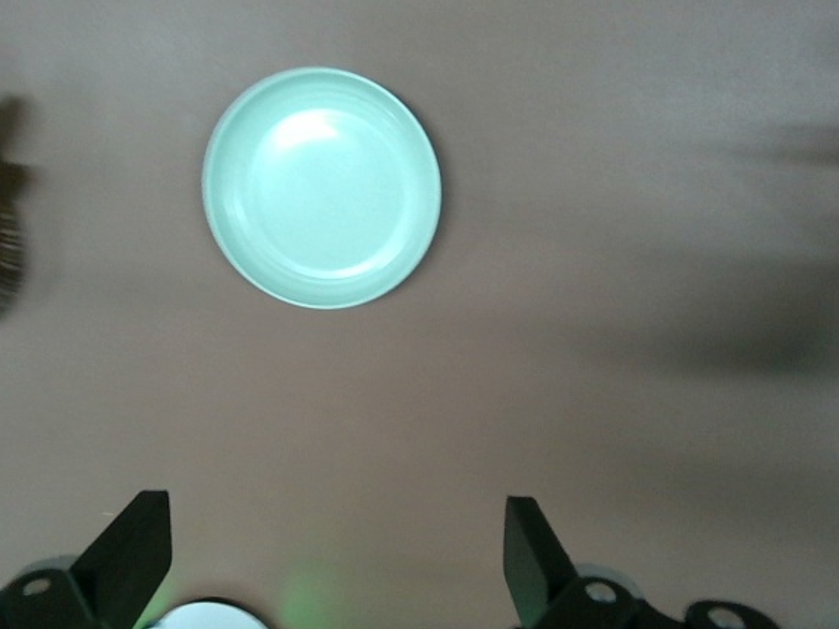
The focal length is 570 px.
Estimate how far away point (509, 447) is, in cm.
56.1
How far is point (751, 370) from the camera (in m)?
0.517
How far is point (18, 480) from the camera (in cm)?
62.5
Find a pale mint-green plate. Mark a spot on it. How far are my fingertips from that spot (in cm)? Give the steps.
Where the fingertips would meet: at (338, 527), depth ≈ 16.4 cm
Pale mint-green plate: at (321, 182), depth ≈ 49.3 cm
Forward = object depth - fingertip depth = 49.3 - 16.4 = 32.9 cm
Right of the fingertips ≈ -3.5 cm
Down from the fingertips ≈ -17.5 cm
Total distance = √(forward² + right² + down²) = √(32.9² + (-3.5)² + (-17.5)²) = 37.4 cm
